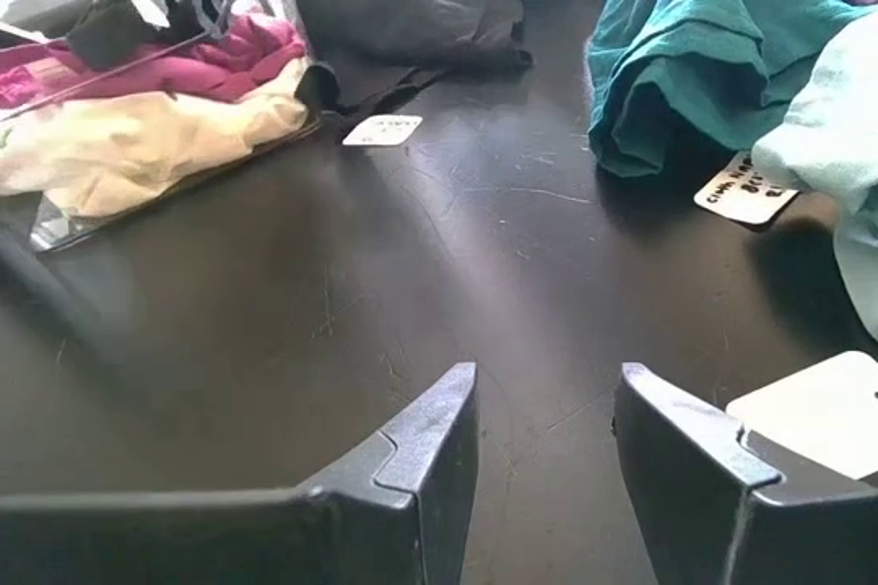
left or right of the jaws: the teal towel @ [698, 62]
right
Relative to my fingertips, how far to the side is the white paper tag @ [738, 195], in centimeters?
right: 9.7 cm
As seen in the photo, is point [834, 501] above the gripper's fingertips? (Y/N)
N
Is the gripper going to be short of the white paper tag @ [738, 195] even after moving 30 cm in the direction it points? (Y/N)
N
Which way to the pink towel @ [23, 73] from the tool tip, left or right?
left
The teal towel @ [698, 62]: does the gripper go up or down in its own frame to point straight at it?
up
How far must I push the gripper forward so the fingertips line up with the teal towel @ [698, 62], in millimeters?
162 mm
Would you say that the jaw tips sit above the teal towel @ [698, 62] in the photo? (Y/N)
N
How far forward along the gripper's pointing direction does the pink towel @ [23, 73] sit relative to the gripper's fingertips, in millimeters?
254 mm
